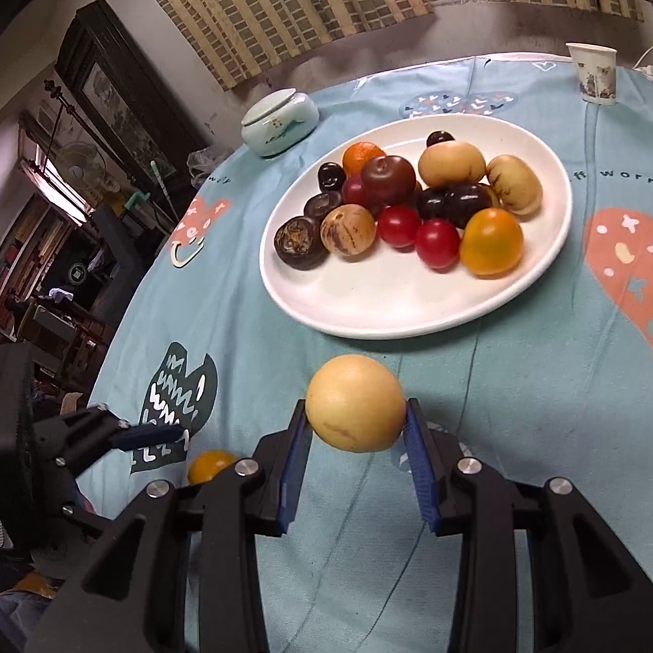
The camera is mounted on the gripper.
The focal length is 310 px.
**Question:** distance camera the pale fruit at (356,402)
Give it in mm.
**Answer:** 100 mm

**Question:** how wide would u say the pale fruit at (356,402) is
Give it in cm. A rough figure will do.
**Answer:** 4 cm

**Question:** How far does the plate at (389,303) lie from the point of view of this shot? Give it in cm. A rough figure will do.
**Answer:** 21 cm

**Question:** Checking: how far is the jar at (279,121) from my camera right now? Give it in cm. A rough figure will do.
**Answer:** 39 cm

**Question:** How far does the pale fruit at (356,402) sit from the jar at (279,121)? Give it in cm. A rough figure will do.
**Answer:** 47 cm

